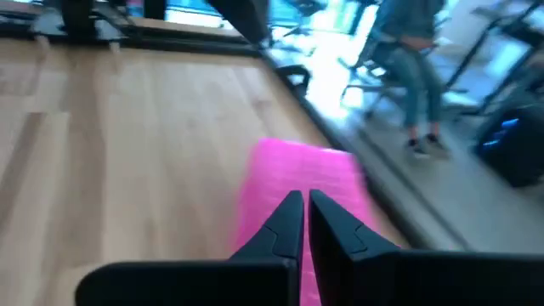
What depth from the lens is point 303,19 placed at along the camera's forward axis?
3.370 meters

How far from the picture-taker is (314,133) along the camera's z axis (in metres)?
0.476

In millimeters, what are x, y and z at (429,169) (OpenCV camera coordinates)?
(1180, 108, 2115)

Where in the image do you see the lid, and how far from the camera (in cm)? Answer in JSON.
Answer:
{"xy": [292, 173], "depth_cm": 27.4}

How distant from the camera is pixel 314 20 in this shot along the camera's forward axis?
3.564 m

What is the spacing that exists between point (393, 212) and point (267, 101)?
291 millimetres

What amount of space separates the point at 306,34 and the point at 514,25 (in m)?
2.137

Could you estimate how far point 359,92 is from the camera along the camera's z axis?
2.939 metres

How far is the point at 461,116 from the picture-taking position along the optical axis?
2964 millimetres

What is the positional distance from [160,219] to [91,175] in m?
0.096

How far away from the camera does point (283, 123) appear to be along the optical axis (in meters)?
0.474

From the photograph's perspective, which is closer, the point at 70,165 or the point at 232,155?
the point at 70,165

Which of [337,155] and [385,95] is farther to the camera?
[385,95]

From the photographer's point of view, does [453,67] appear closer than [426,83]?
No

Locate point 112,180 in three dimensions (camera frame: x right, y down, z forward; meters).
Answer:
(-0.179, 0.027, 0.299)

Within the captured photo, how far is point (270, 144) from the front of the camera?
0.302 m

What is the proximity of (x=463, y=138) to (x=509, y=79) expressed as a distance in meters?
0.654

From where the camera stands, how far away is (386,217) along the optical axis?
0.359m
